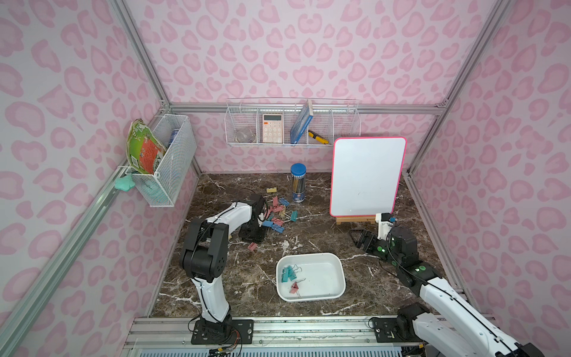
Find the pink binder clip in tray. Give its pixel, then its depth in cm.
(294, 287), 80.4 cm
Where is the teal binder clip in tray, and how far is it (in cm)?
(287, 272), 86.3 cm
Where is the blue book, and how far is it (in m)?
(298, 131), 0.920 m
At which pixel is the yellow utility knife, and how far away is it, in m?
(322, 139), 0.982 m
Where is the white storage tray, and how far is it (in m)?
(300, 277), 0.865 m
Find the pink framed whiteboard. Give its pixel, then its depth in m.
(366, 173), 0.902 m
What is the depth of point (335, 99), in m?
0.961
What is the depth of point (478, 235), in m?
0.832
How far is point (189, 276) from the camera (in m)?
0.533
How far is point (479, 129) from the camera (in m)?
0.830
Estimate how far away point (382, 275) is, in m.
0.868
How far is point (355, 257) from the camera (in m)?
0.918
